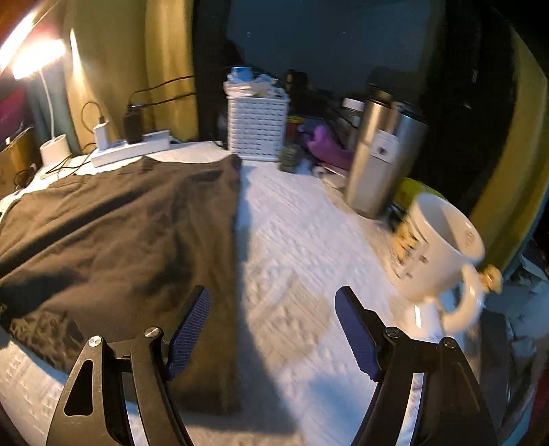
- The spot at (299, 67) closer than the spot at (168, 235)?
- No
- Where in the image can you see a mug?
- (435, 253)
